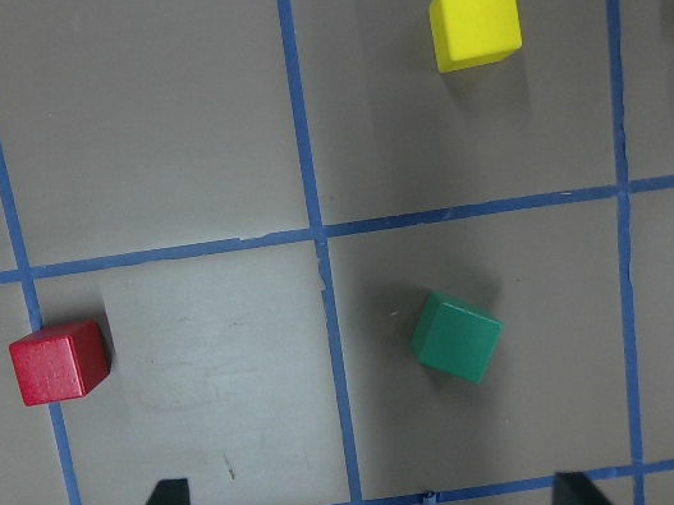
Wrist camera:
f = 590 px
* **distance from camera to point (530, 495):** 50.4 cm
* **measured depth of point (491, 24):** 40.7 cm
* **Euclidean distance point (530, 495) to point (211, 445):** 27.5 cm
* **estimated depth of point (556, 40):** 45.9 cm
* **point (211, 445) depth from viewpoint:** 49.3 cm
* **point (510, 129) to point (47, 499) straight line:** 49.2 cm
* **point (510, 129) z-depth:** 46.6 cm
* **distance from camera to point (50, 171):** 46.2 cm
